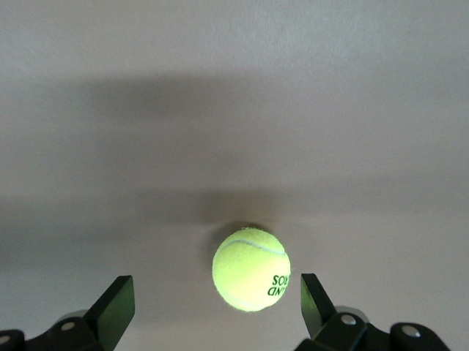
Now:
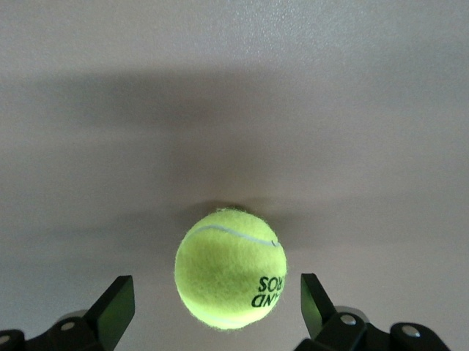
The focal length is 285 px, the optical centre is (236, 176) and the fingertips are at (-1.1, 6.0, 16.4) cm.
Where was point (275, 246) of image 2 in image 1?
[283, 255]
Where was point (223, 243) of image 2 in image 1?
[249, 253]
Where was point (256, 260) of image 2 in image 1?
[270, 264]
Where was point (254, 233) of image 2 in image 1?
[269, 245]
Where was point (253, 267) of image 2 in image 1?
[269, 269]
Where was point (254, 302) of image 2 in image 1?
[269, 292]
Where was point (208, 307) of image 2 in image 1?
[236, 296]
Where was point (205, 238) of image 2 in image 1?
[236, 249]
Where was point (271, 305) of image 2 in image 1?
[280, 294]
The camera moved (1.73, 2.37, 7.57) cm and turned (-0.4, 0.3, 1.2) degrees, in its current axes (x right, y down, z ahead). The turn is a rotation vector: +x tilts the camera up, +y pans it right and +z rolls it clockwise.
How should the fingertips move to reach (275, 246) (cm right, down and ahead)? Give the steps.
Same point in image 1: (283, 255)
Lens distortion: small
With the camera's turn undone = (283, 255) rotated by (0.4, -0.3, -1.2) degrees = (283, 252)
Disparity in x = 283 - 275 = 8 px, too small to triangulate
Depth by eye: about 16.5 cm
Right of the camera = (x - centre x) * depth / focal length = (275 - 236) * 16.5 / 285 = 2.3 cm
Down from the camera = (y - centre y) * depth / focal length = (246 - 176) * 16.5 / 285 = 4.1 cm
Offset = (right, down, depth) - fingertips = (2.3, 4.1, 16.5) - (-1.1, 6.0, 16.4) = (3.4, -1.9, 0.1) cm
Would closing now pinch that exact spot? no
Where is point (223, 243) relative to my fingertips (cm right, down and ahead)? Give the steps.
Same point in image 1: (249, 253)
Lens distortion: small
With the camera's turn undone = (249, 253) rotated by (0.4, -0.3, -1.2) degrees = (249, 251)
Disparity in x = 249 - 223 = 26 px
Pixels from centre = 249 - 236 = 13 px
Depth = (focal length * move right - pixels from centre * move ahead) / disparity = (285 * 1.73 - 13 * 7.57) / 26 = (493.05 - 98.41) / 26 = 394.64 / 26 = 15.2 cm
Right of the camera = (x - centre x) * depth / focal length = (223 - 236) * 15.2 / 285 = -0.7 cm
Down from the camera = (y - centre y) * depth / focal length = (243 - 176) * 15.2 / 285 = 3.6 cm
Offset = (right, down, depth) - fingertips = (-0.7, 3.6, 15.2) - (-1.1, 6.0, 16.4) = (0.4, -2.4, -1.2) cm
Would closing now pinch that exact spot? no
